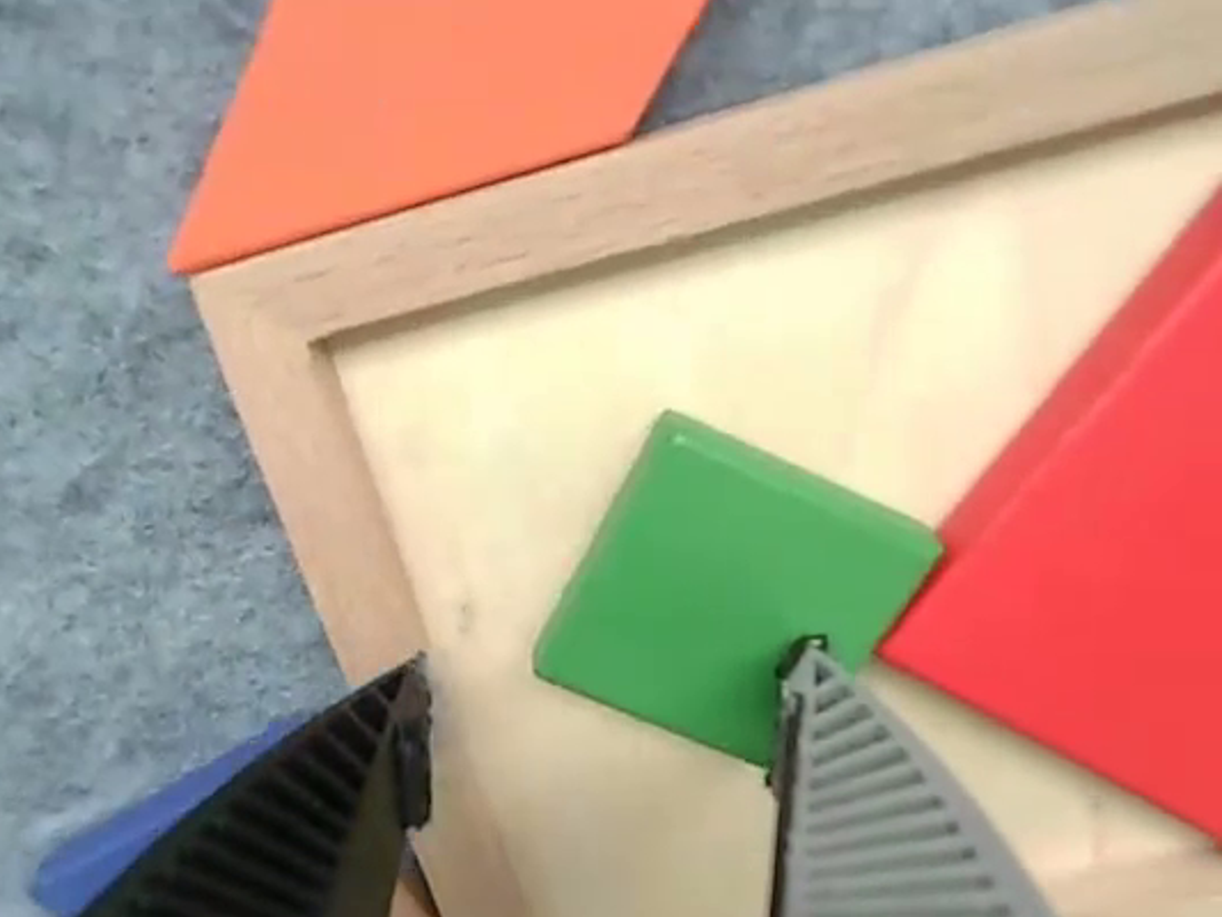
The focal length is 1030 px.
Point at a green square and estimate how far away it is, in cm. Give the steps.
Position in the image: (730, 574)
Edges: (594, 536), (864, 663)
Size in pixels = √((864 − 594)² + (663 − 536)²) = 298 px
Physical size ≈ 3.5 cm
Depth = focal length × physical size ÷ size in pixels = 1030 × 3.5 ÷ 298 = 12.1 cm
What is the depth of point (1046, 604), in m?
0.119
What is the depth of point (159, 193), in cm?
11.1
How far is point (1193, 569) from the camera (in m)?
0.117
